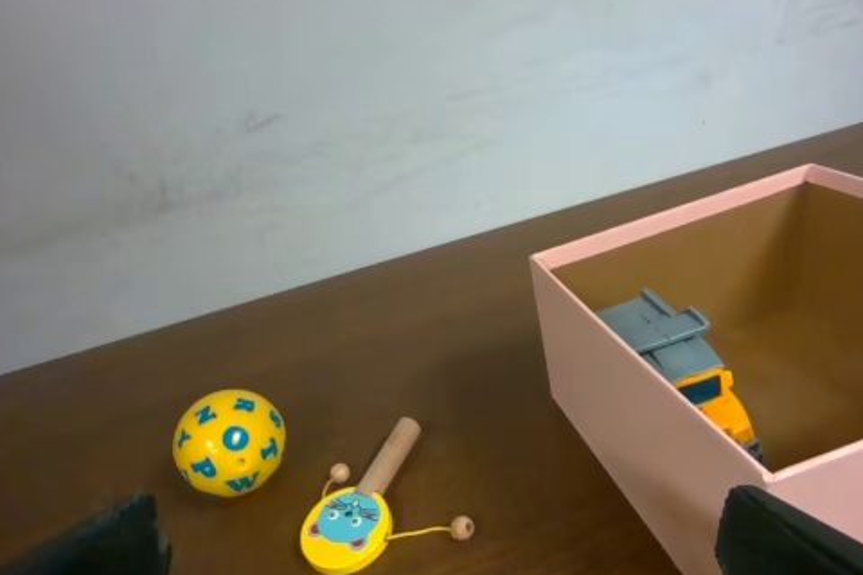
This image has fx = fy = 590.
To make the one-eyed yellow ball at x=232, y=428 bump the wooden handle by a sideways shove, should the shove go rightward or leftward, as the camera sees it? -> Rightward
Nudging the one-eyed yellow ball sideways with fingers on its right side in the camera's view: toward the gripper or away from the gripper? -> Away from the gripper
